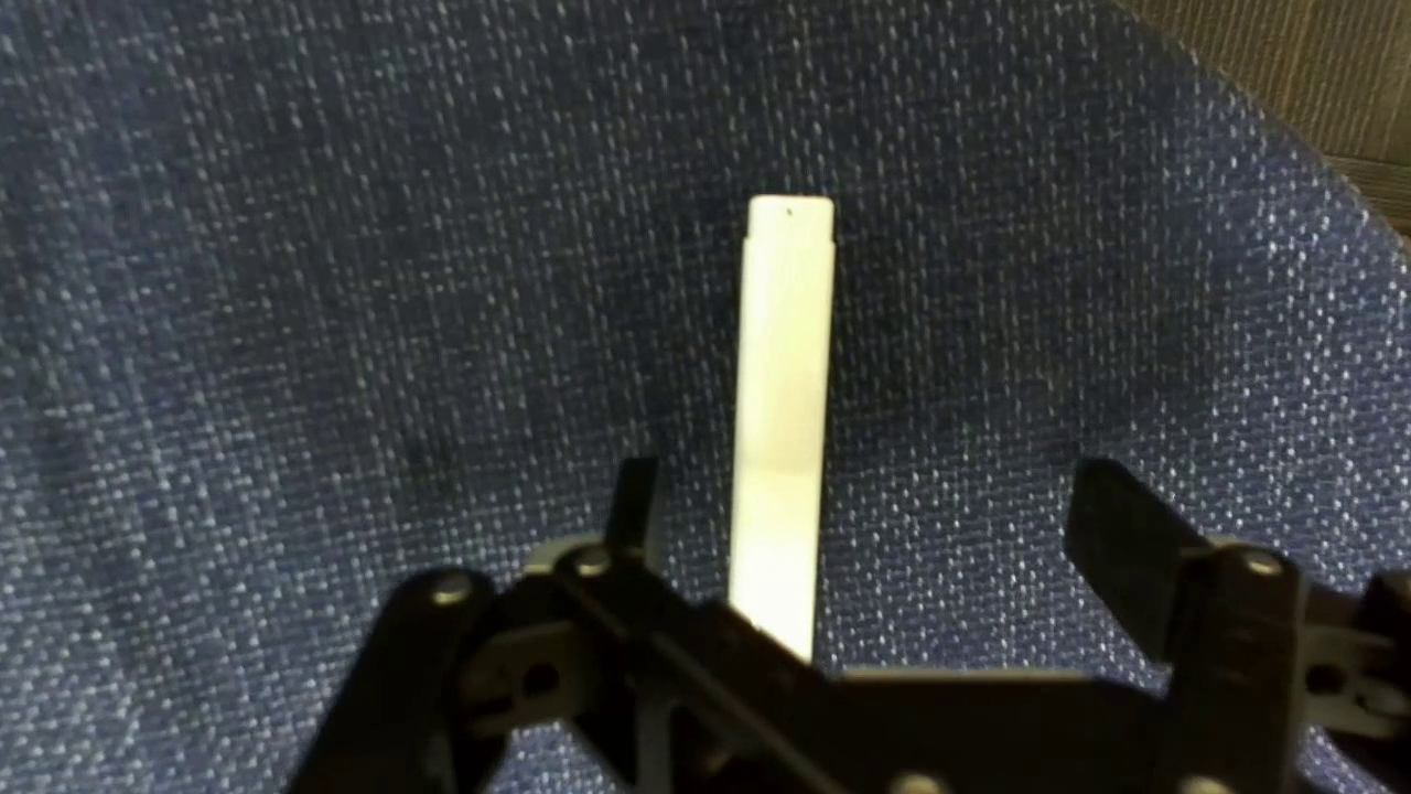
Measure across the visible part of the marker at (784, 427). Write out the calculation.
Real span ≈ 1.7 cm
Edge pixels: (735, 425), (825, 430)
Span in pixels = sqrt((825 - 735)^2 + (430 - 425)^2) = 90 px
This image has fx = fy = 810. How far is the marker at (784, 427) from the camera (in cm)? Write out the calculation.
Distance from the camera = focal length * real span / span in pixels = 810 * 1.7 / 90 = 15.3 cm
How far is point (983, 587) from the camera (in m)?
0.174
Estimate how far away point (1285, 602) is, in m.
0.107
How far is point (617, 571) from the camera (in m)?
0.115
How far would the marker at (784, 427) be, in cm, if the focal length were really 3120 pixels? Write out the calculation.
Distance from the camera = focal length * real span / span in pixels = 3120 * 1.7 / 90 = 58.9 cm
